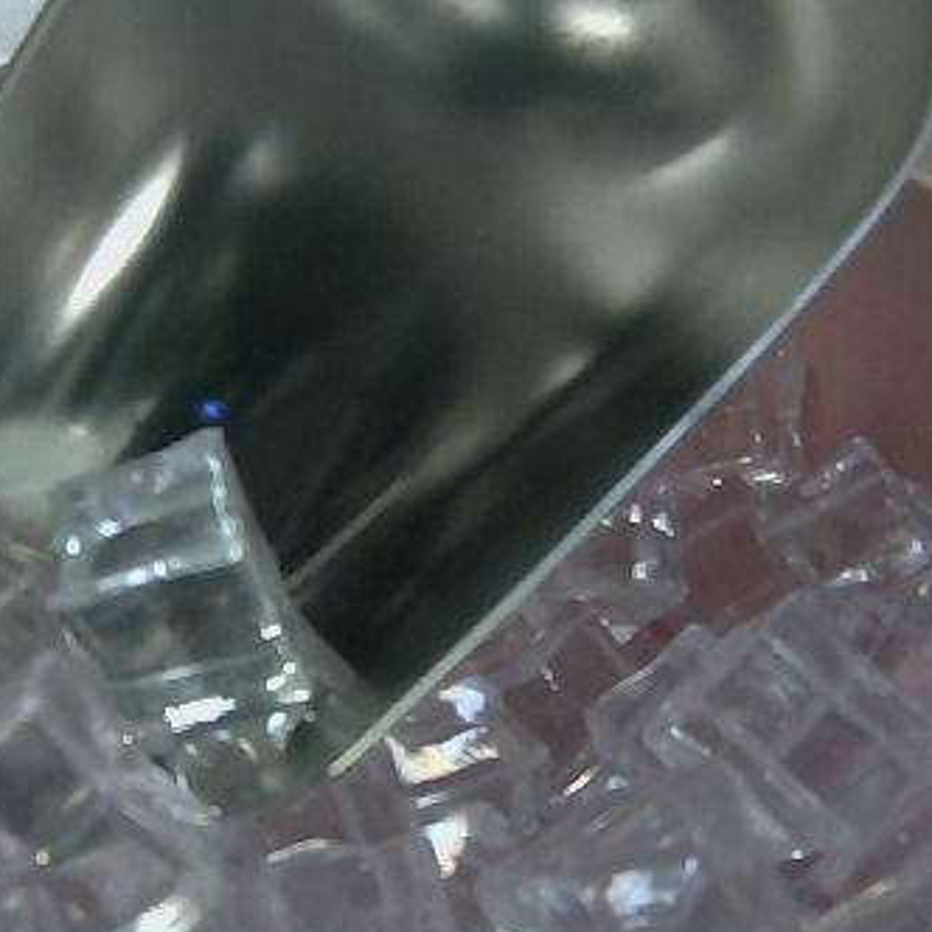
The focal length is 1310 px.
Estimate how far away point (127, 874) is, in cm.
13.0
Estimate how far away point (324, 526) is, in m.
0.159
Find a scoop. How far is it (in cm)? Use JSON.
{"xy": [419, 167], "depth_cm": 16.8}
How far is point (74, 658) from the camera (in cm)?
13.0
